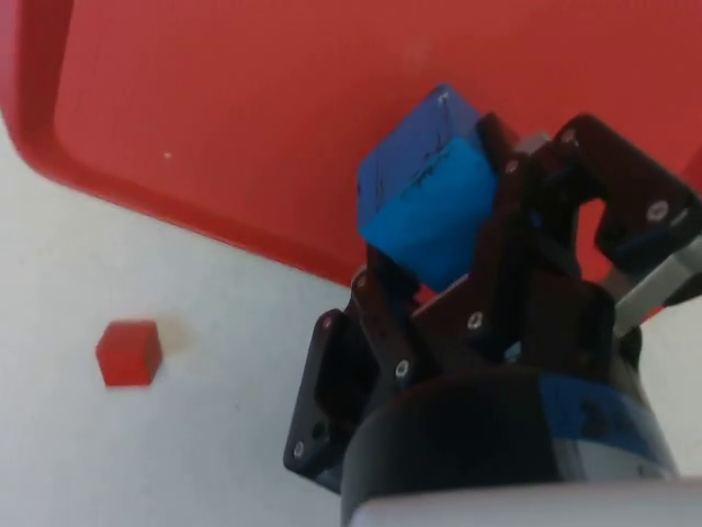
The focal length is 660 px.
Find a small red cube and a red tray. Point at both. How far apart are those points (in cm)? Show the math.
Small red cube: pixel (129, 356), depth: about 40.5 cm
Red tray: pixel (221, 118), depth: about 35.2 cm
Offset in the image plane: about 14.7 cm
Depth offset = 40.5 - 35.2 = 5.3 cm
Straight-line distance = sqrt(offset in the image plane^2 + depth offset^2) = sqrt(14.7^2 + 5.3^2) = 15.6 cm
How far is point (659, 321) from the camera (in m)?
0.424
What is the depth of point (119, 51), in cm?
33.4
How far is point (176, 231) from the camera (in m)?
0.391
